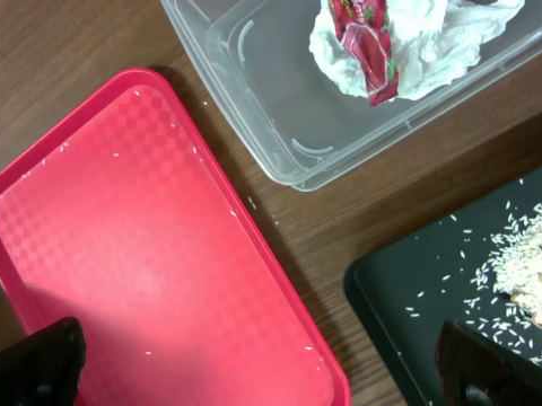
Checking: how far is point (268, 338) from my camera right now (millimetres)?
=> 362 millimeters or so.
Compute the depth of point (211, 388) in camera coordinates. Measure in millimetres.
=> Somewhere near 377 millimeters.
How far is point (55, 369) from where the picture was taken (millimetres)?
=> It's about 81 millimeters away.
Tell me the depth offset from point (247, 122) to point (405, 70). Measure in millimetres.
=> Depth difference is -58 millimeters.
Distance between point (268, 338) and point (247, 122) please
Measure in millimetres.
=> I'd say 212 millimeters.
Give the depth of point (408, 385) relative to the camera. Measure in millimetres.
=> About 336 millimeters from the camera.
